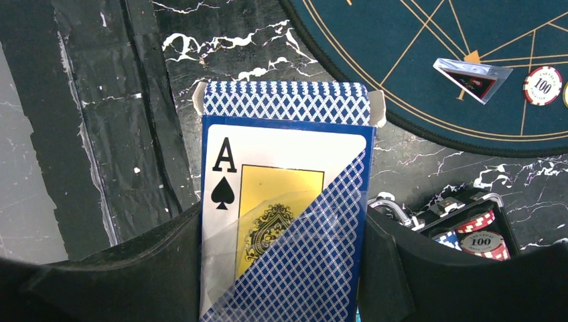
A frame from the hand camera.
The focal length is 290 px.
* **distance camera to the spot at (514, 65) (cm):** 30
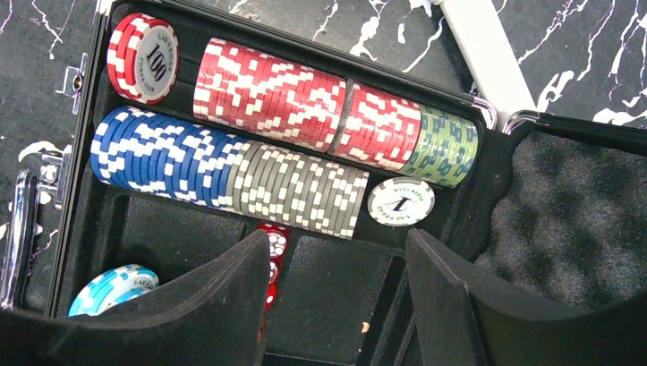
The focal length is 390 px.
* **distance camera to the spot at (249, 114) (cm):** 18
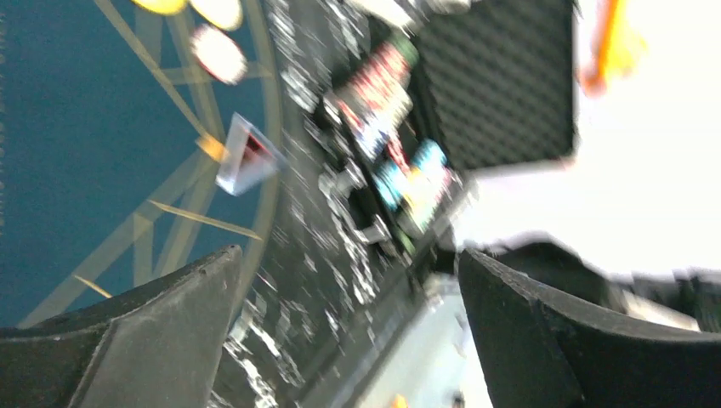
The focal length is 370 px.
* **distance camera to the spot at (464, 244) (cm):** 90
